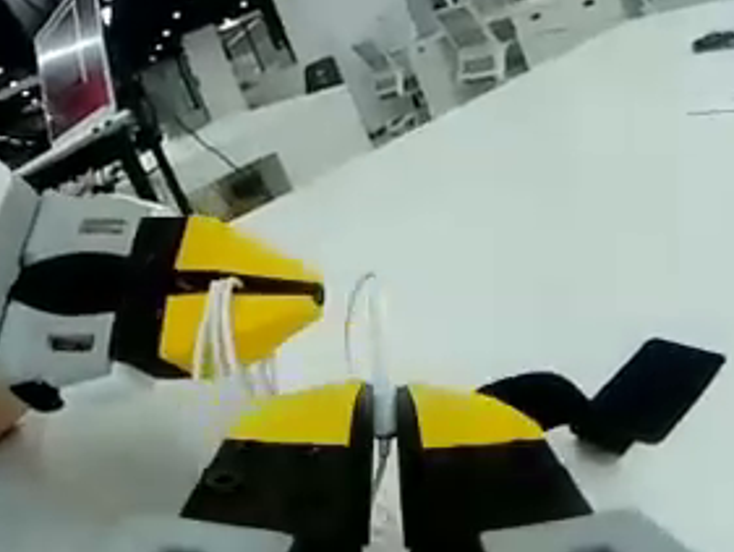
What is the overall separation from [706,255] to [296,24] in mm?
5565

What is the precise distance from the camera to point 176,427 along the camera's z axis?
0.29 meters

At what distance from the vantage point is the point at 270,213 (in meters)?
0.65

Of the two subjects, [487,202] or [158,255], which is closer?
[158,255]

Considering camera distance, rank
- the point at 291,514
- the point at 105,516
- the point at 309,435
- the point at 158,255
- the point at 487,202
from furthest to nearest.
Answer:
the point at 487,202 → the point at 105,516 → the point at 158,255 → the point at 309,435 → the point at 291,514

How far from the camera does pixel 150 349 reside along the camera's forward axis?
0.18 m

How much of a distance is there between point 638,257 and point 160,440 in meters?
0.27

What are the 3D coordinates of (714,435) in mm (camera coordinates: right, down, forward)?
(108, 58, 147)

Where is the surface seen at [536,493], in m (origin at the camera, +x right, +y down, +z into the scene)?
(0.027, 0.037, 0.083)

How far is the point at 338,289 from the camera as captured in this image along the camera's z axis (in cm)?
37.7

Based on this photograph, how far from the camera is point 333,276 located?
40.4 centimetres

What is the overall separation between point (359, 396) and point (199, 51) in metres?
6.28

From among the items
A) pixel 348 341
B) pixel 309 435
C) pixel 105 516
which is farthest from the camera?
pixel 348 341

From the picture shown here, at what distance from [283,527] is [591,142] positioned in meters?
0.43

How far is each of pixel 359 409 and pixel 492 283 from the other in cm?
20.1

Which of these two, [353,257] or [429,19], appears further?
[429,19]

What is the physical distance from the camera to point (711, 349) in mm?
178

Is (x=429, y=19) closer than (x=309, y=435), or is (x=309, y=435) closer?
(x=309, y=435)

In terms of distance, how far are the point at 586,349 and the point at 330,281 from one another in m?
0.22

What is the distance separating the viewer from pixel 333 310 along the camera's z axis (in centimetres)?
35.2

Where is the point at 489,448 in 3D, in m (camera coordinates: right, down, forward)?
(0.022, 0.033, 0.097)

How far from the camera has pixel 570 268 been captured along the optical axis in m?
0.28

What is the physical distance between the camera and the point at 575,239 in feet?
0.99
